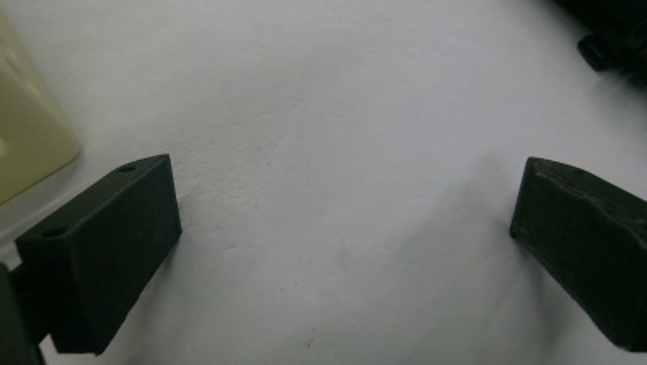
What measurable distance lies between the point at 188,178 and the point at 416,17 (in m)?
0.099

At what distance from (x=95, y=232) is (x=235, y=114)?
0.060 meters

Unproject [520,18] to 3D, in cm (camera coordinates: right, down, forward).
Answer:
(7.4, -6.2, 13.2)

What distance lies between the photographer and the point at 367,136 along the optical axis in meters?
0.109

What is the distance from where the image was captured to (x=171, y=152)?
106 millimetres

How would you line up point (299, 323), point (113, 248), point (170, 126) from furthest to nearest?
point (170, 126) > point (299, 323) > point (113, 248)

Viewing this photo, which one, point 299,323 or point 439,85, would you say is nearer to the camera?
point 299,323

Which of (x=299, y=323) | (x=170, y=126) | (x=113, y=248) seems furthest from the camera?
(x=170, y=126)

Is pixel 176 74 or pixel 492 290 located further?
pixel 176 74

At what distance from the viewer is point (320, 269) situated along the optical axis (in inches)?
3.62

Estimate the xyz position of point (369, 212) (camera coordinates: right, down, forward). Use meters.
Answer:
(0.013, 0.008, 0.099)

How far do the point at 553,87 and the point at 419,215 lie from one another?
6.9 cm

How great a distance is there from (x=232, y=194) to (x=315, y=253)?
2.9cm

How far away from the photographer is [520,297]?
90mm

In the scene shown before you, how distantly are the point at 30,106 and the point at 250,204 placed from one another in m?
0.056

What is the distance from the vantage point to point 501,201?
101mm

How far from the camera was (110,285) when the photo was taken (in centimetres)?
6.4

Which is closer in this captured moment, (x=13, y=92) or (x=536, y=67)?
(x=13, y=92)

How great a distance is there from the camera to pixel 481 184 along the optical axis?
0.337 ft

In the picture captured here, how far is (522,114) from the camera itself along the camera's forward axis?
0.372ft

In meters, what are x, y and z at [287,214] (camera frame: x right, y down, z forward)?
(-0.010, 0.009, 0.098)

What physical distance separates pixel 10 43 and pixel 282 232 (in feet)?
0.324

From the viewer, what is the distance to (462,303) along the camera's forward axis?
89 millimetres
